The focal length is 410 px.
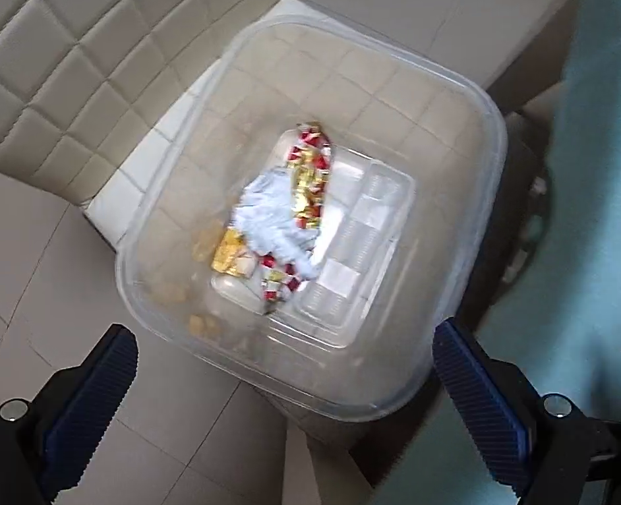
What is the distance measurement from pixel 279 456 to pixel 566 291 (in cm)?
87.2

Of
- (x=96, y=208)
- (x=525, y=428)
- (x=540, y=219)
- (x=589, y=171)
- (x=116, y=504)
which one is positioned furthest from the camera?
(x=116, y=504)

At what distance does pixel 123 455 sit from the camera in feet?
2.757

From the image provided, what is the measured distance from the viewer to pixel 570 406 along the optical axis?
0.234 ft

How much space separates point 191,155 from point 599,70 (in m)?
0.295

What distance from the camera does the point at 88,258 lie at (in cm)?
88.2

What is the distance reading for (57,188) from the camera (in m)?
0.353

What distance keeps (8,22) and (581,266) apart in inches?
13.96

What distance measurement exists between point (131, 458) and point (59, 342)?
1.120 feet

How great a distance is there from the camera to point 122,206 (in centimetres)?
44.0

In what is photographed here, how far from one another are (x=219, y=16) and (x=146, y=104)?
0.129 metres

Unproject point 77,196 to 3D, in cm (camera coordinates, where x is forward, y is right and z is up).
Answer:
(39.9, -26.2, 5.9)

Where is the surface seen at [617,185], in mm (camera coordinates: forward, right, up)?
(138, 135, 25)

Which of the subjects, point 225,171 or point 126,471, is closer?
point 225,171

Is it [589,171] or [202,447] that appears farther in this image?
[202,447]

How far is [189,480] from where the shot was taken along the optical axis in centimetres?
84.4

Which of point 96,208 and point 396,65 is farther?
point 96,208

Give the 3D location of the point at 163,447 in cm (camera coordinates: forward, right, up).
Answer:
(84.8, -34.3, -47.7)

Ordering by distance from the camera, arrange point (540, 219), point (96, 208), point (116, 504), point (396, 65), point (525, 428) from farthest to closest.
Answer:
point (116, 504), point (96, 208), point (396, 65), point (540, 219), point (525, 428)

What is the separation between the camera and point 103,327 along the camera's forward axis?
86.9cm

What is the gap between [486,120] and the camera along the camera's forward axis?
0.283 metres

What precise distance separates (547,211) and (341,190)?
0.813 feet

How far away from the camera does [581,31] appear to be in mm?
228
